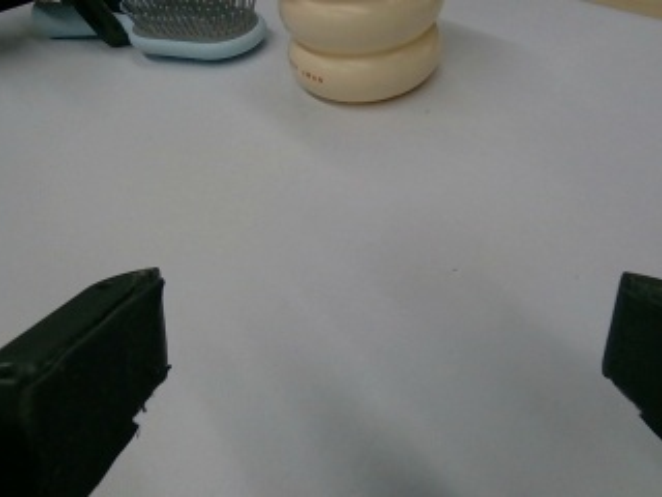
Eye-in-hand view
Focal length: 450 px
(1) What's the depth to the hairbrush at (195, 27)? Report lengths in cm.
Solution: roughly 34.1 cm
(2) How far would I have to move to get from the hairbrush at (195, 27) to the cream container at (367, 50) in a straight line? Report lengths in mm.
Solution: roughly 158 mm
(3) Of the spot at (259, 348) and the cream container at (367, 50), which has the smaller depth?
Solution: the spot at (259, 348)
